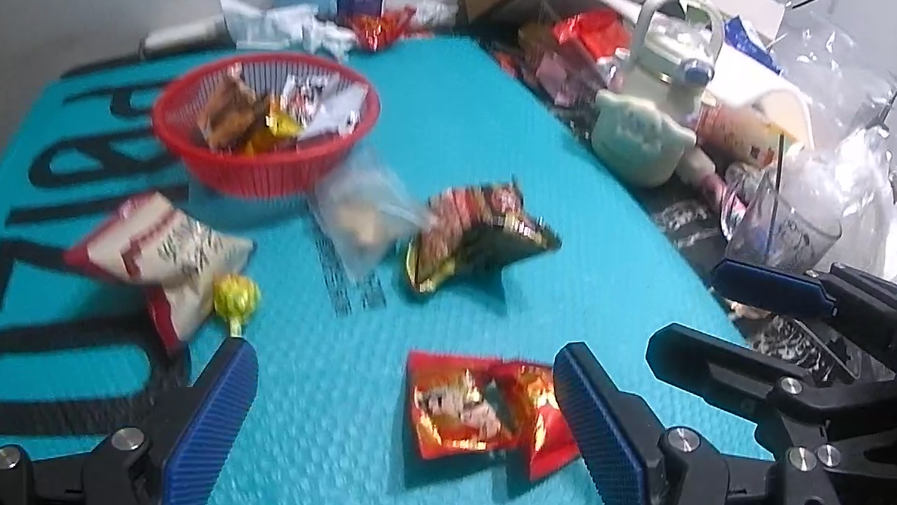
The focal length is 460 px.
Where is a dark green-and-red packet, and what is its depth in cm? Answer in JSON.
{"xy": [474, 236], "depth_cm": 27.8}
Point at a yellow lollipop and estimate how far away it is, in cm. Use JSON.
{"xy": [236, 297], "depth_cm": 24.5}
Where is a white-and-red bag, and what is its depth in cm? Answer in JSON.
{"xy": [163, 251], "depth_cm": 22.4}
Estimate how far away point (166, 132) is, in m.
0.290
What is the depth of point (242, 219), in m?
0.322
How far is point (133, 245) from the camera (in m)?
0.221
